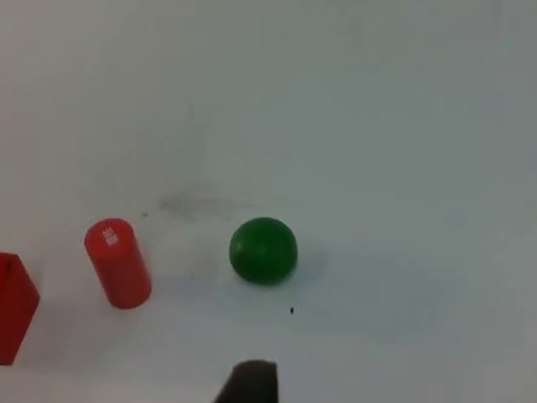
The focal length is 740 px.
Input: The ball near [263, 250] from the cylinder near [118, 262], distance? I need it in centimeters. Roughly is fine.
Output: 9 cm
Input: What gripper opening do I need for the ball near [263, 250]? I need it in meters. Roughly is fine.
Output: 0.04 m
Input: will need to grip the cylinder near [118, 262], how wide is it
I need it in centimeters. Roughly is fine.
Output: 3 cm
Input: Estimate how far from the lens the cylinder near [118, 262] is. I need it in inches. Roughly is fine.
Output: 17 in
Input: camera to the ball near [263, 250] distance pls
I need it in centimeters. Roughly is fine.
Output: 47 cm
